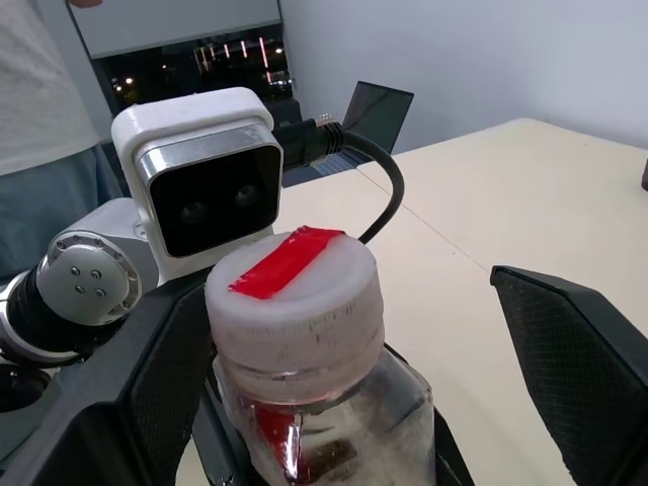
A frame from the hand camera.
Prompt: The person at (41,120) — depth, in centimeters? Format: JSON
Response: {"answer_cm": 69.0}

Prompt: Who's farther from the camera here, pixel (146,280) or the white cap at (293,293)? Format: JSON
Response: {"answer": "pixel (146,280)"}

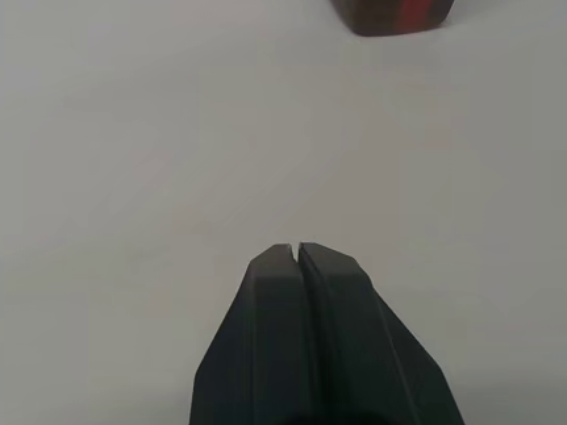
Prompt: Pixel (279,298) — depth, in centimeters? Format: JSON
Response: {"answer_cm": 7.2}

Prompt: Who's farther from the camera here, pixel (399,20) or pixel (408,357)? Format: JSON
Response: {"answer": "pixel (399,20)"}

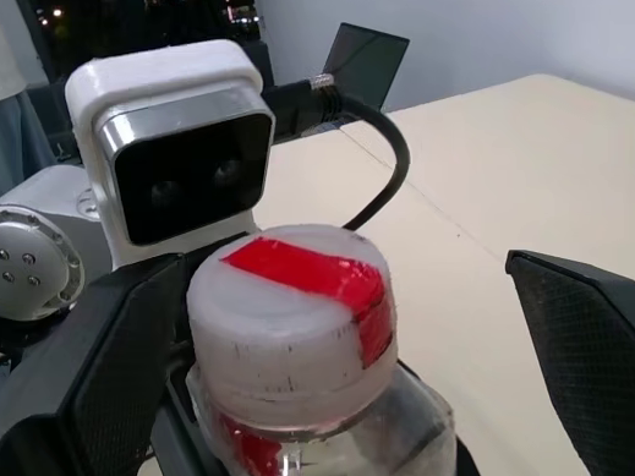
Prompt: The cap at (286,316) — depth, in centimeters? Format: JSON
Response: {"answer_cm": 7.2}

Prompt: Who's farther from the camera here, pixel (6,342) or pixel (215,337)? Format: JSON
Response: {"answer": "pixel (6,342)"}

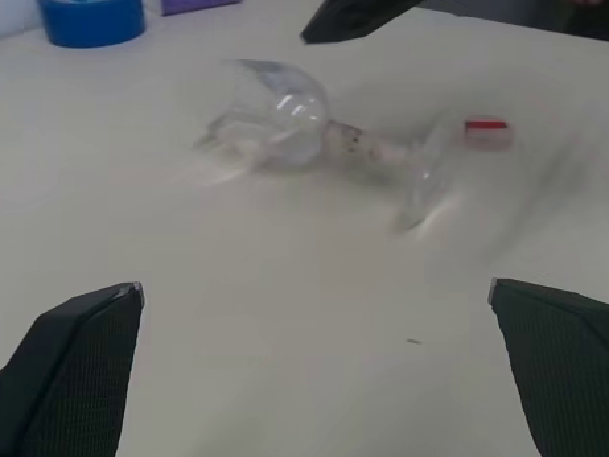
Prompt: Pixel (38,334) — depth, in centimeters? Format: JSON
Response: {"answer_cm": 7.0}

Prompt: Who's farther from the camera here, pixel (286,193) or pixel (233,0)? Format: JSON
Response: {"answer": "pixel (233,0)"}

